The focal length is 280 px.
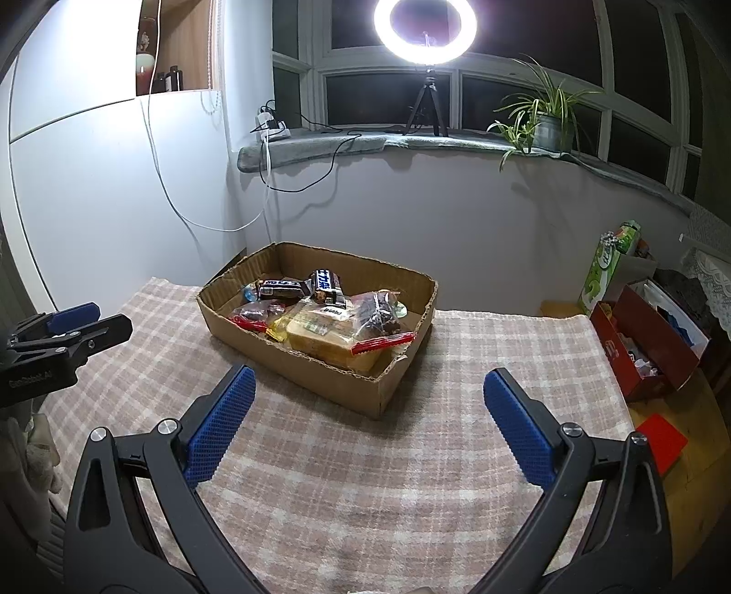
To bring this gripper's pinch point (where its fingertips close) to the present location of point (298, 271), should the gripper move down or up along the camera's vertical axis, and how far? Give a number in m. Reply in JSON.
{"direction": "up", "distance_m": 0.064}

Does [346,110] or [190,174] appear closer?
[190,174]

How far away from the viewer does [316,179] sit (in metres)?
0.709

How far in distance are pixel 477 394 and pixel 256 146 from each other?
0.780 meters

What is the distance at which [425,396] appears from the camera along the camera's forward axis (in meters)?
0.263

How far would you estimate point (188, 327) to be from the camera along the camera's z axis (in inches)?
13.79

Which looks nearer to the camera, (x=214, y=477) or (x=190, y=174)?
(x=214, y=477)

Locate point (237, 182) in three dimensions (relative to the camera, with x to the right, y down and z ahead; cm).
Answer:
(-39.5, -32.1, 74.7)

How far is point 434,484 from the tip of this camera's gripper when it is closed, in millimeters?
145

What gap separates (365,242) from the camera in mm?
783

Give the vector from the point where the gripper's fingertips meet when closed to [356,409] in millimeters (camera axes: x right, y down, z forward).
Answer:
(-11, 75, 116)

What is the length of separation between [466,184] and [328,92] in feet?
3.464

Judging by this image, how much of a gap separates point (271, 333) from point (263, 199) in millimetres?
578

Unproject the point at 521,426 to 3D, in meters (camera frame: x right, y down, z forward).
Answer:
(0.050, 0.044, 0.073)

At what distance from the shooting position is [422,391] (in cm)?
26.8

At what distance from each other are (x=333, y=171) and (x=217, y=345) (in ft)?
1.765

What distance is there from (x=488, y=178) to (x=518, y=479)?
65.1 cm

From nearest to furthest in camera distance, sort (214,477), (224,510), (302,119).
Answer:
(224,510)
(214,477)
(302,119)

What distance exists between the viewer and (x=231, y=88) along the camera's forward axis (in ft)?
1.981

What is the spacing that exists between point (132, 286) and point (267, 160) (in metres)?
0.472

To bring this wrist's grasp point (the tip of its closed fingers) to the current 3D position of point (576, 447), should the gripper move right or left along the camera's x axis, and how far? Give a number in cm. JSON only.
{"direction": "right", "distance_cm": 5.7}

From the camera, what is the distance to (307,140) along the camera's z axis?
0.660 m

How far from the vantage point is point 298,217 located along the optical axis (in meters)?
0.783

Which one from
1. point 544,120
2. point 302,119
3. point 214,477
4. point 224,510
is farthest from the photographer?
point 302,119

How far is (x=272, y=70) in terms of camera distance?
76.8 cm

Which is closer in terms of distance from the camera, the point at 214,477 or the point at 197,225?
the point at 214,477

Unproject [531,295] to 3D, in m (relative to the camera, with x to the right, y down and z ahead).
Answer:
(0.510, 0.020, 0.775)
